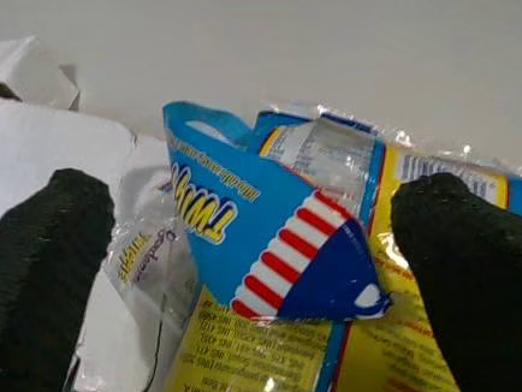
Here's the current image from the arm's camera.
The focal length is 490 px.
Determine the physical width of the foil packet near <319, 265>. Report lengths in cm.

3.7

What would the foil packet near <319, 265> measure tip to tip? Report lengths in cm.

6.9

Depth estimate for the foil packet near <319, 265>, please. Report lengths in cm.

11.6

